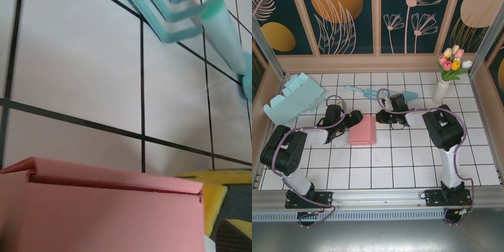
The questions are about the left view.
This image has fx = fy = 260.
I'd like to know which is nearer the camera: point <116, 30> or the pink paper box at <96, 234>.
pink paper box at <96, 234>
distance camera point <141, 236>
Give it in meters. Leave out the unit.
0.112
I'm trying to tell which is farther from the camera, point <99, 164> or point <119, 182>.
point <99, 164>
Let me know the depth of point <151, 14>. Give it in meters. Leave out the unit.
0.222
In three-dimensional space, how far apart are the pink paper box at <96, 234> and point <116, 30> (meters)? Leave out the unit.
0.146
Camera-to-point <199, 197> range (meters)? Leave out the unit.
0.143
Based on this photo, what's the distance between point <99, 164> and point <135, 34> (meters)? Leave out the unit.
0.110
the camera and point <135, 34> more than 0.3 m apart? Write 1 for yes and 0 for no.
0
